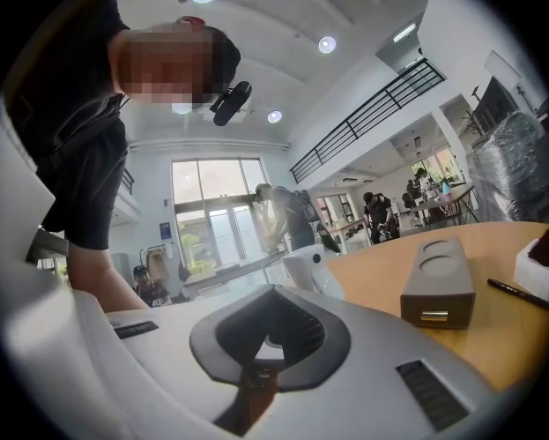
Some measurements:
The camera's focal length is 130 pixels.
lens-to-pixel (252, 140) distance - 5.92 meters
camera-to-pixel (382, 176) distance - 7.45 meters
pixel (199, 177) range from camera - 5.11 meters
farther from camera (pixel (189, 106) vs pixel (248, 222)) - pixel (248, 222)
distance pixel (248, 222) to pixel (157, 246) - 3.65 meters
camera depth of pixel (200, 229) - 4.69 meters
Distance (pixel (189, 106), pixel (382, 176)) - 11.21 meters
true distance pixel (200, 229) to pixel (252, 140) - 4.79 meters
